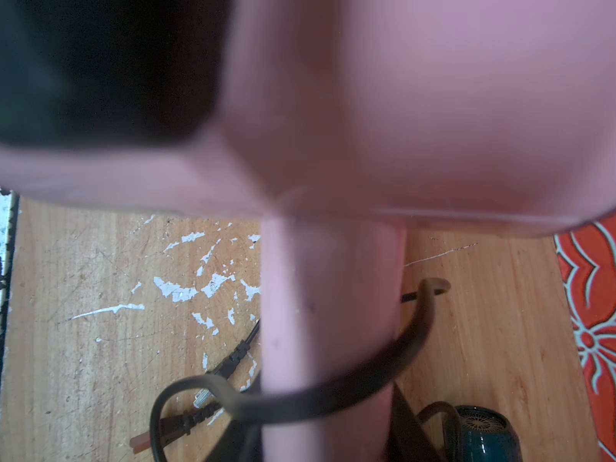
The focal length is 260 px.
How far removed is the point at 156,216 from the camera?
0.837 ft

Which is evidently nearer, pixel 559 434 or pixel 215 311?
pixel 215 311

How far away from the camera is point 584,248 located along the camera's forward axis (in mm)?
421

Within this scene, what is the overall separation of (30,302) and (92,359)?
0.06 metres

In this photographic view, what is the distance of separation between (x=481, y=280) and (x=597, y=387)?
30.1 centimetres

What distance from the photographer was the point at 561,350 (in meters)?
0.40

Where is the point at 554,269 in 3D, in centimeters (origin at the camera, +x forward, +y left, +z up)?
(42.3, -42.8, -6.2)

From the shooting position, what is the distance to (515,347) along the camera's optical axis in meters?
0.37

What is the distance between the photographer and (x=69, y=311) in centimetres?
22.6

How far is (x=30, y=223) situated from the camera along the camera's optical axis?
22.7 cm

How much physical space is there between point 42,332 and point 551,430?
0.62 m

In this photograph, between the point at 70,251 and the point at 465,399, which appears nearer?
the point at 70,251

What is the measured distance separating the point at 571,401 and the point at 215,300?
1.813 ft

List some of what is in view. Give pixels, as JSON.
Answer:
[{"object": "black cord", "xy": [361, 384]}]

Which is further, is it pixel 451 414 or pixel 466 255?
pixel 466 255

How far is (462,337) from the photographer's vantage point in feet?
1.12

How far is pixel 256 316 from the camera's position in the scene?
10.55 inches

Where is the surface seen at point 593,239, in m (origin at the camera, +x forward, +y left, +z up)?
(0.410, -0.487, -0.014)
